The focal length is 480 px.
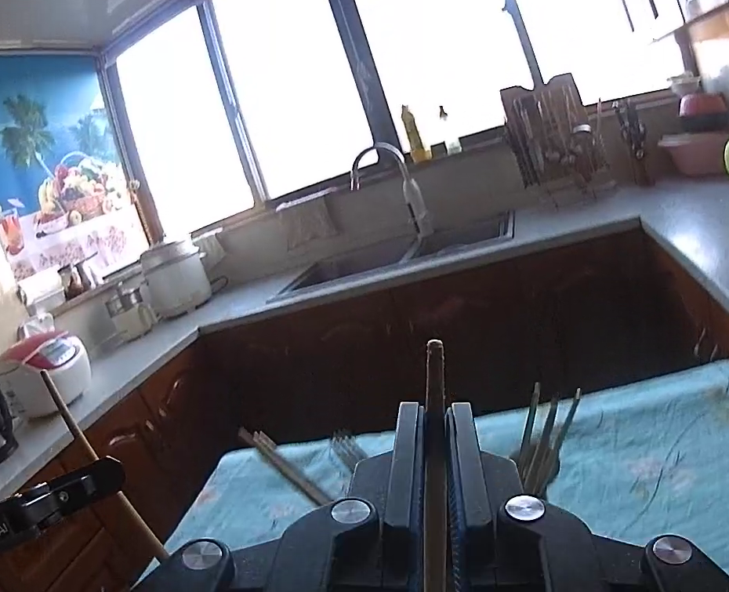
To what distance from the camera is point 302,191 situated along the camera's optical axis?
82.18 inches

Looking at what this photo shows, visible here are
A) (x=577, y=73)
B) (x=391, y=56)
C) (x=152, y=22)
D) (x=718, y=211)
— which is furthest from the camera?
(x=152, y=22)

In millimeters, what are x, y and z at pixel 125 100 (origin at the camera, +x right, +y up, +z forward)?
(-1330, 1034, 2239)

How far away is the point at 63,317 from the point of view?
5.322 feet

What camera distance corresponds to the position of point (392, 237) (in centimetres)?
183.7

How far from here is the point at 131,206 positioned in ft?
7.53

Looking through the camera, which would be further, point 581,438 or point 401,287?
point 401,287

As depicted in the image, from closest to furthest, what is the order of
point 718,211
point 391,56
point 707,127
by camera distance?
point 718,211
point 707,127
point 391,56

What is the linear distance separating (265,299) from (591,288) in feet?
3.39

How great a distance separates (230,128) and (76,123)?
0.83 m

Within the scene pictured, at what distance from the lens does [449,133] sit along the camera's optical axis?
5.674 ft

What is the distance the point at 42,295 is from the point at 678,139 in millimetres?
2318

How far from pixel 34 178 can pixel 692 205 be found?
2404 mm

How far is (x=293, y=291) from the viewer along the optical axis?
1582 millimetres

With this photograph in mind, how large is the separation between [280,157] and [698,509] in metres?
2.08

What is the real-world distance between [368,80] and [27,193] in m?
1.55

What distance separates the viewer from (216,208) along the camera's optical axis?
2278 mm

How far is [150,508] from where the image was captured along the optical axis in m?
1.20

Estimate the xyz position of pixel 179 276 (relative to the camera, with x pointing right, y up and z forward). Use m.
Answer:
(-0.767, 0.078, 1.900)

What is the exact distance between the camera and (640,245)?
1.08m

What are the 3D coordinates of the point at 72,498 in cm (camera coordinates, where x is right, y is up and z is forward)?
(-14.3, -9.5, 18.6)

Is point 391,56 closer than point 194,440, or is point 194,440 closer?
point 194,440

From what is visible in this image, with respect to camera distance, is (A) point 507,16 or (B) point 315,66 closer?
(A) point 507,16
